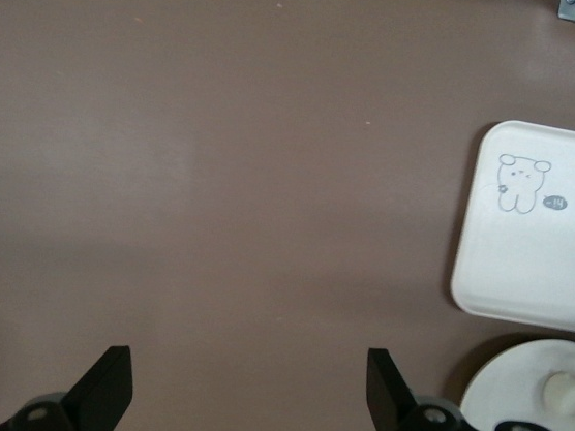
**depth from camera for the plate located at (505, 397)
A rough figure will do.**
48 cm

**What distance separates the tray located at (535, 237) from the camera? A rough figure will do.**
46 cm

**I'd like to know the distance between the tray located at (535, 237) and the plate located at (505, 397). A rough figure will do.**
19 cm

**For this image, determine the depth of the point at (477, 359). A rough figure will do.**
48 cm

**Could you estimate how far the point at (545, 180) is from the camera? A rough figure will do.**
46 cm

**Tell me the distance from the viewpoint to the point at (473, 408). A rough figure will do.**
47 cm

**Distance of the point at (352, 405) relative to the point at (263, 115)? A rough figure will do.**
35 cm

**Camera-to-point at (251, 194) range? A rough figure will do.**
45 cm

